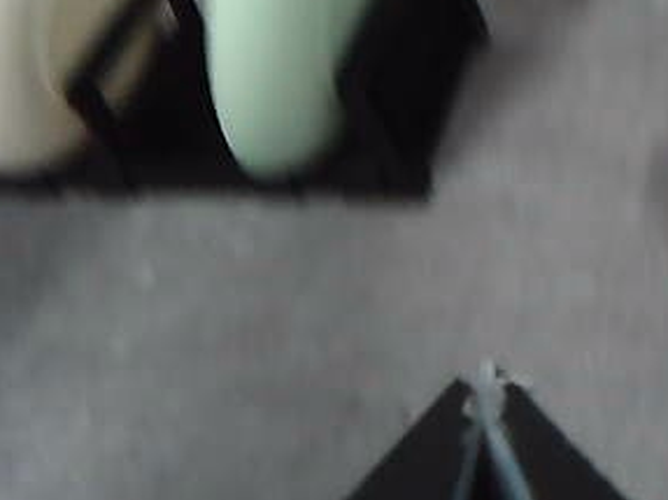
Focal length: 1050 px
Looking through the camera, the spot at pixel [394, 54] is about 456 mm away.
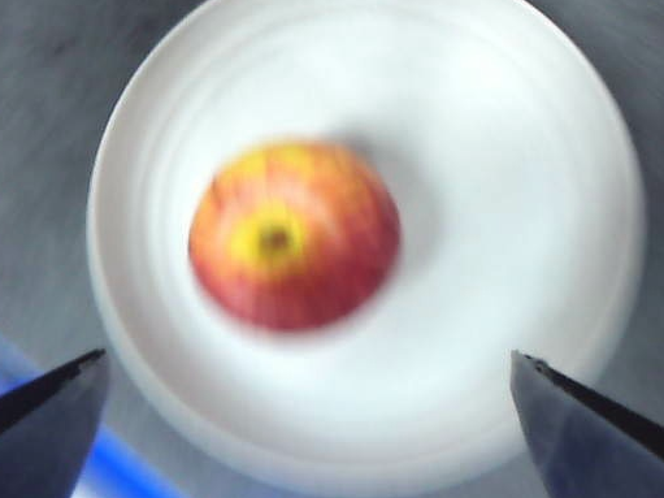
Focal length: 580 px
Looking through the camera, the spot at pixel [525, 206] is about 228 mm away.
